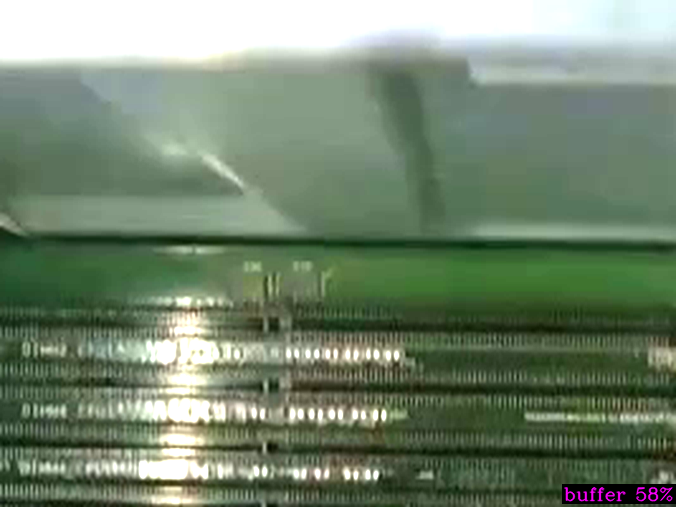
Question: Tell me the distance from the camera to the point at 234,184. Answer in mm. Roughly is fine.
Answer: 123

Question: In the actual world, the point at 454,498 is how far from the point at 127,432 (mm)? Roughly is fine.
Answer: 58

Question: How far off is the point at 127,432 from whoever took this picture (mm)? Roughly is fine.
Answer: 177

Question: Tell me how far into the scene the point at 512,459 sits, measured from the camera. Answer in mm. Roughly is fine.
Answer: 167

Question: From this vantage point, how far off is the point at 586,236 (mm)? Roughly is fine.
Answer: 161

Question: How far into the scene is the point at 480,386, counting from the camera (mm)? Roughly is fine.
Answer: 169

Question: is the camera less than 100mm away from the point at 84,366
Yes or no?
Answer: no

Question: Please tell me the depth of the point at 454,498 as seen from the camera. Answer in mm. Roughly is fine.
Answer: 168

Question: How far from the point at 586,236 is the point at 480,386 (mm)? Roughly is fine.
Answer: 31

